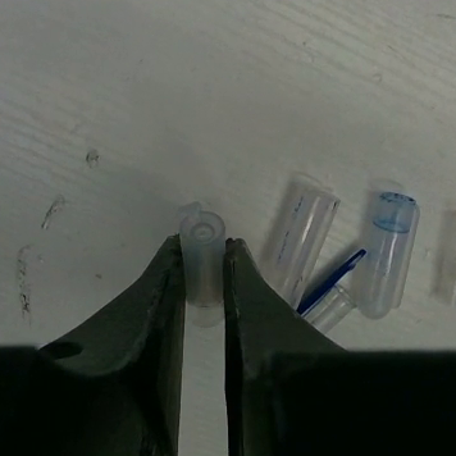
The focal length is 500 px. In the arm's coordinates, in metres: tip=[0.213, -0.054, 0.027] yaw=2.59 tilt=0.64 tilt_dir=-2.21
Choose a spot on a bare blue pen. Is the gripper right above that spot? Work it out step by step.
Bare blue pen: pixel (332, 279)
Where the gripper would land: (213, 238)
Gap right in the image ≈ 0.041 m
Gap up in the image ≈ -0.018 m
Image right, in the arm's axes = (cos(yaw), sin(yaw)) = (cos(2.59), sin(2.59)) = (-0.852, 0.524)
Image up, in the arm's axes = (-sin(yaw), cos(yaw)) = (-0.524, -0.852)
Move = gap right × image right + gap up × image up = 0.041 × (-0.852, 0.524) + (-0.018) × (-0.524, -0.852) = (-0.025, 0.037) m
Goal = tip + move = (0.213, -0.054) + (-0.025, 0.037) = (0.188, -0.017) m
Distance to move = √((-0.025)² + 0.037²) = 0.045 m
Lined up (within 0.02 m)? 0.045 ≥ 0.02, so no
